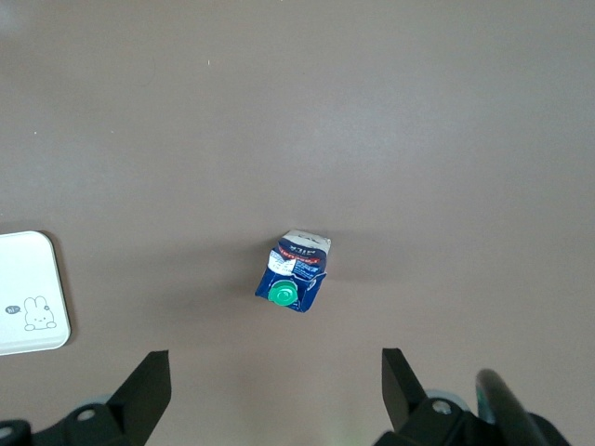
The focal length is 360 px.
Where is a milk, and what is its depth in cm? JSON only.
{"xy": [296, 275], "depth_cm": 43.2}
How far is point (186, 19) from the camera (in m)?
0.584
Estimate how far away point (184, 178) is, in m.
0.621
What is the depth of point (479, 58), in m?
0.580
